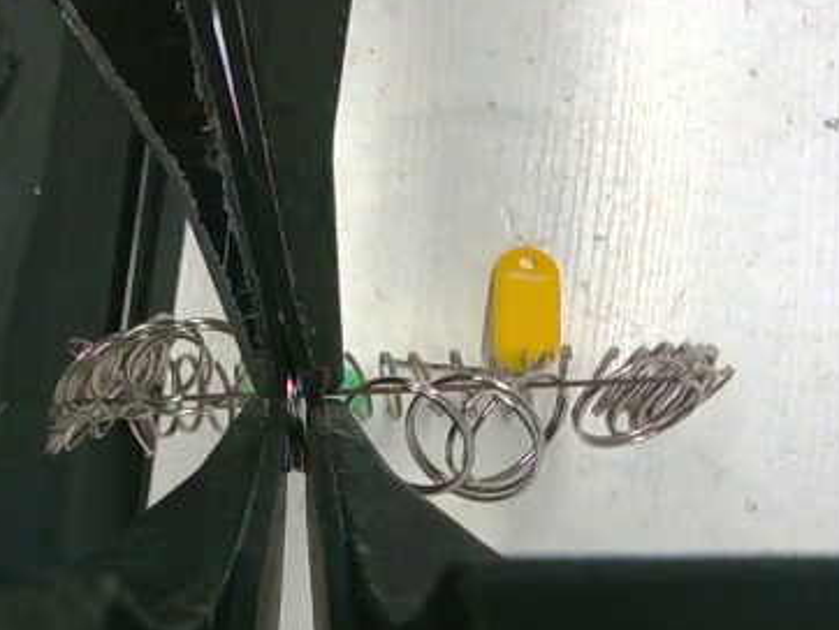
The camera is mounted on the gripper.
**Question:** To pick up the yellow-tagged key located at <529, 276>, how wide is it across?
**Answer:** Approx. 2.4 cm

**Question:** how long is the yellow-tagged key located at <529, 276>
**Answer:** Approx. 4.3 cm

**Question:** Guess how far the yellow-tagged key located at <529, 276> is from the lens.
**Answer:** Approx. 31.5 cm

